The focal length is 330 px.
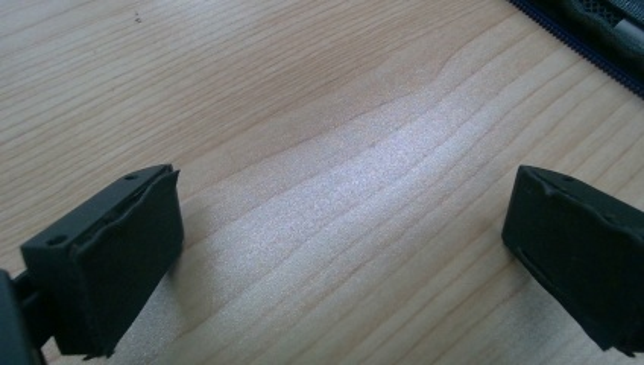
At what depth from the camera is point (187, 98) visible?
0.115 meters

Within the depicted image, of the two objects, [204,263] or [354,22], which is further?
[354,22]

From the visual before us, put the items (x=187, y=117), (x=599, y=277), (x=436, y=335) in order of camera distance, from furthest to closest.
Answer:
(x=187, y=117)
(x=436, y=335)
(x=599, y=277)

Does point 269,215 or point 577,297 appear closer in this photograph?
point 577,297

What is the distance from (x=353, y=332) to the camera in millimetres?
87

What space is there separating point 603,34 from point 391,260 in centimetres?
11.5

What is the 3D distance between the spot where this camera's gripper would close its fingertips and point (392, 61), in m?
0.055

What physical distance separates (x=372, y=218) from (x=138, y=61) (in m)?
0.103

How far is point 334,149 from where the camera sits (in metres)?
0.108

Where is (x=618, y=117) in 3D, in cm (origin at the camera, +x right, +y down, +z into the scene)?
(10.4, -2.2, 11.4)

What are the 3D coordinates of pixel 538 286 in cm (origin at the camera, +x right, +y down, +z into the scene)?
(6.1, 2.9, 9.1)

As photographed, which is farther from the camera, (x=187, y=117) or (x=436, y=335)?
(x=187, y=117)

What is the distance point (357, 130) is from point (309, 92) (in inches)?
0.90

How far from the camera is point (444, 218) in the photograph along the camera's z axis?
9.9 cm

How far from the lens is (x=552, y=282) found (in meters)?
0.073

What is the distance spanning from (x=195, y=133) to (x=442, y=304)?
0.304 feet

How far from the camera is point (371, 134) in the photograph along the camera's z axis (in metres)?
0.110

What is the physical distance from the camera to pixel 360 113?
113 mm

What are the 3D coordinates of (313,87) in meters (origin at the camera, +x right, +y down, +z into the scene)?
(-0.002, -0.034, 0.118)

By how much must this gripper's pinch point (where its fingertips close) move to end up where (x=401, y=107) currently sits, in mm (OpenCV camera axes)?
(18, -33, 2)

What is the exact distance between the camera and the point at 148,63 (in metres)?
0.121

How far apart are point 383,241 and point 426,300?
2.0 cm

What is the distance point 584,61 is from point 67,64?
0.193m

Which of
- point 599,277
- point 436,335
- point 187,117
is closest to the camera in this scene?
point 599,277

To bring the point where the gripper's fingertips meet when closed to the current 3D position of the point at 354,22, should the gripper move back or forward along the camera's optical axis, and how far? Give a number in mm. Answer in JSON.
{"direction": "forward", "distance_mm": 18}

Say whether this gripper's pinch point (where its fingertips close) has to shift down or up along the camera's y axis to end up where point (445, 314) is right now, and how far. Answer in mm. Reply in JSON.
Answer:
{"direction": "down", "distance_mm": 29}

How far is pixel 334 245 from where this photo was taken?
96 mm
